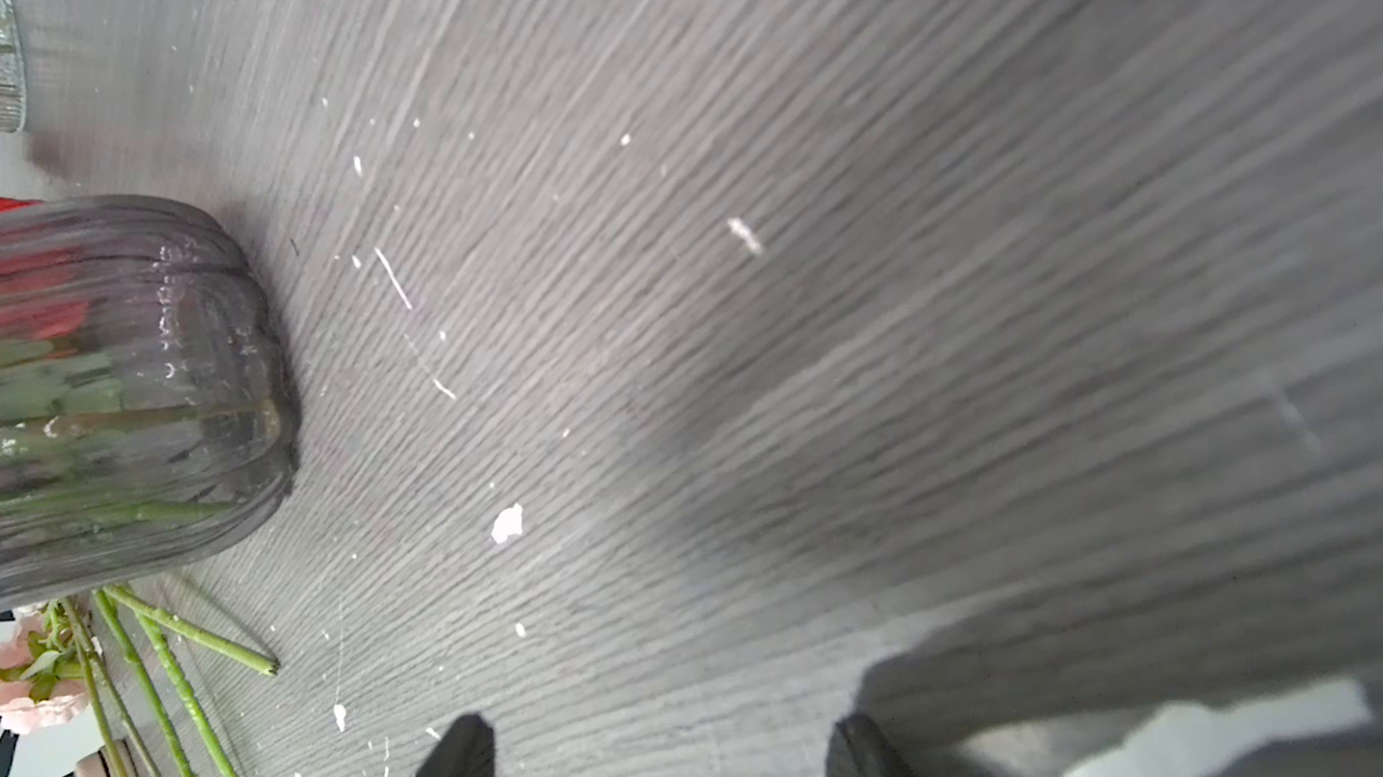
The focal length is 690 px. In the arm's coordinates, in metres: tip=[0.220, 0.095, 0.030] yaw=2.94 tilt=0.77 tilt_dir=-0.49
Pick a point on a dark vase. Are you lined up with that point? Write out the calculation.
Dark vase: at (7, 410)
Where the gripper would land if lowered vertically: (748, 679)
Gap right in the picture ≈ -0.160 m
Gap up in the picture ≈ 0.019 m
Picture right, in the arm's axes = (cos(yaw), sin(yaw)) = (cos(2.94), sin(2.94)) = (-0.980, 0.200)
Picture up, in the arm's axes = (-sin(yaw), cos(yaw)) = (-0.200, -0.980)
Move = gap right × picture right + gap up × picture up = -0.160 × (-0.980, 0.200) + 0.019 × (-0.200, -0.980) = (0.153, -0.051) m
Target = tip + move = (0.220, 0.095) + (0.153, -0.051) = (0.373, 0.044) m
Length of the move = √(0.153² + (-0.051)²) = 0.161 m
Lined up (within 0.02 m)? 0.161 ≥ 0.02, so no
